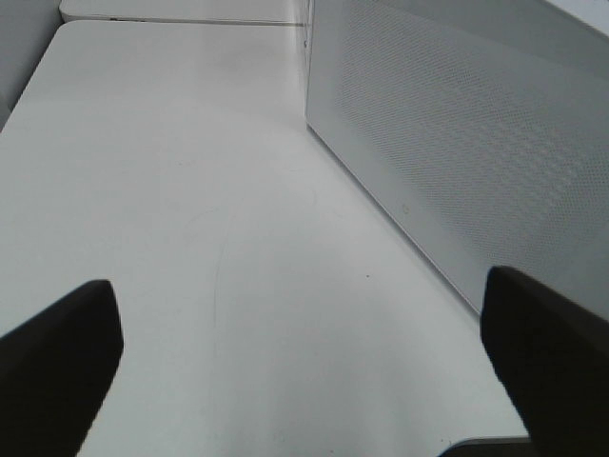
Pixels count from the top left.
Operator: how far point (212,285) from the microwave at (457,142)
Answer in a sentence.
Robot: Point (212,285) and the microwave at (457,142) are 23.0 cm apart.
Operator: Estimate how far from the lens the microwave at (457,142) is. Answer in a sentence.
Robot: From where the picture was taken, the microwave at (457,142) is about 34.0 cm away.
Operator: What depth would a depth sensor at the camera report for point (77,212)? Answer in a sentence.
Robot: The distance between the lens and point (77,212) is 45.1 cm.
